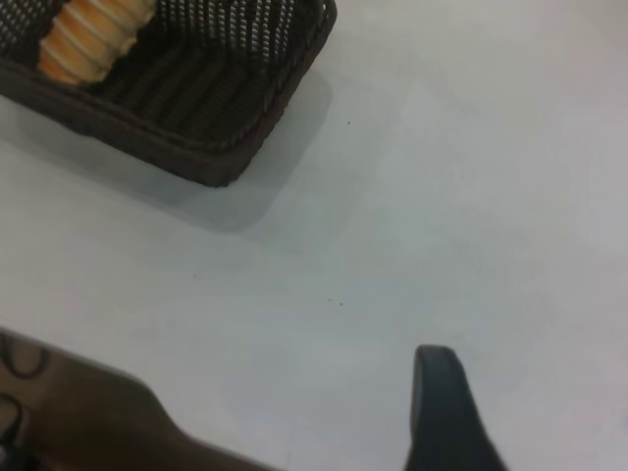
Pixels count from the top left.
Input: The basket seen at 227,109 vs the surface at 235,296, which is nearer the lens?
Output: surface at 235,296
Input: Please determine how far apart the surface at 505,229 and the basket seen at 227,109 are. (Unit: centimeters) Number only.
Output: 26.3
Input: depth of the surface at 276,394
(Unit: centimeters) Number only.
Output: 42.8
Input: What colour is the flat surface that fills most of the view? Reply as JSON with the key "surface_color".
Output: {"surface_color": "white"}
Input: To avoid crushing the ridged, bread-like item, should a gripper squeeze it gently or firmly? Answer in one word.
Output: Gently
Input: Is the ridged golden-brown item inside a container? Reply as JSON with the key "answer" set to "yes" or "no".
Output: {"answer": "yes"}
